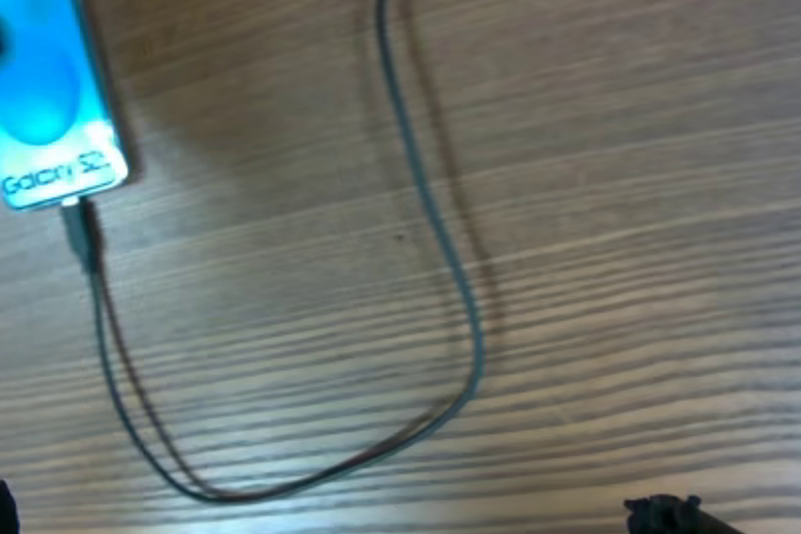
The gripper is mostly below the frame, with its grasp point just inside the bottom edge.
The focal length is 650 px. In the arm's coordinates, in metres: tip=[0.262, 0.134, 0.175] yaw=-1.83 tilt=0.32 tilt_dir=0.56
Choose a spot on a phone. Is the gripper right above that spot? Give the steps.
Phone: pixel (40, 86)
Spot straight below the gripper: (437, 280)
Offset right in the image: about -0.180 m
Offset up in the image: about 0.081 m
Image right, in the arm's axes = (cos(yaw), sin(yaw)) = (cos(-1.83), sin(-1.83)) = (-0.256, -0.967)
Image up, in the arm's axes = (-sin(yaw), cos(yaw)) = (0.967, -0.256)
Move = offset right * image right + offset up * image up = -0.180 * (-0.256, -0.967) + 0.081 * (0.967, -0.256) = (0.124, 0.153) m
Goal = tip + move = (0.262, 0.134) + (0.124, 0.153) = (0.386, 0.287) m
Length of the move = sqrt(0.124^2 + 0.153^2) = 0.197 m
Lined up (within 0.02 m)? 0.197 >= 0.02, so no
